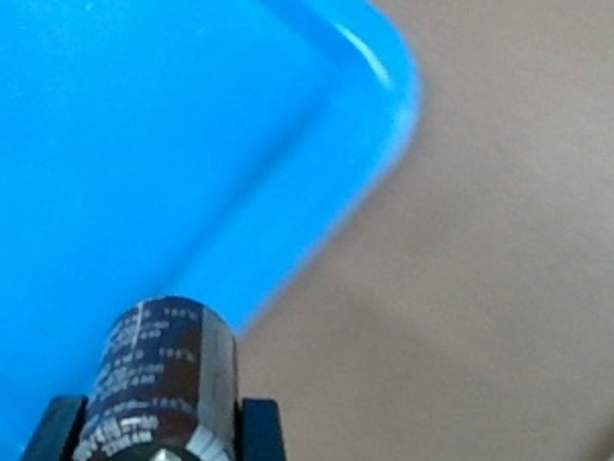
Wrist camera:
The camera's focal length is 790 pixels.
How distant is the small black cylindrical capacitor seen at (158, 423) from the spot at pixel (37, 329)?
1. 12.9 inches
2. 5.5 inches
3. 3.6 inches
4. 8.4 inches
4
What is the depth value of the spot at pixel (196, 378)?
1. 3.2 inches
2. 5.9 inches
2
Which one is closer up, the small black cylindrical capacitor seen at (158, 423) or the spot at pixel (62, 392)?
1. the small black cylindrical capacitor seen at (158, 423)
2. the spot at pixel (62, 392)
1
